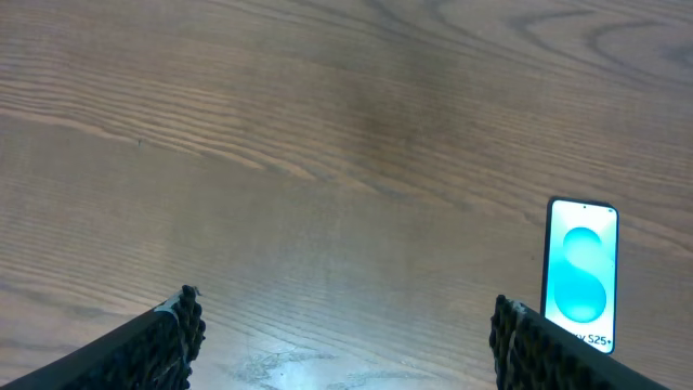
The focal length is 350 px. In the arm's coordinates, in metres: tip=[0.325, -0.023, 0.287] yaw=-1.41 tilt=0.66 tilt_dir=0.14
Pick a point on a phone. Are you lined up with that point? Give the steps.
Phone: at (580, 245)
Spot straight below the gripper: (344, 280)
Error right in the image ≈ 0.257 m
Error up in the image ≈ 0.038 m
Image right, in the arm's axes = (cos(yaw), sin(yaw)) = (cos(-1.41), sin(-1.41)) = (0.160, -0.987)
Image up, in the arm's axes = (-sin(yaw), cos(yaw)) = (0.987, 0.160)
Move = error right × image right + error up × image up = 0.257 × (0.160, -0.987) + 0.038 × (0.987, 0.160) = (0.079, -0.248) m
Target = tip + move = (0.325, -0.023) + (0.079, -0.248) = (0.404, -0.271) m
Length of the move = √(0.079² + (-0.248)²) = 0.260 m
Lined up (within 0.02 m)? 0.260 ≥ 0.02, so no
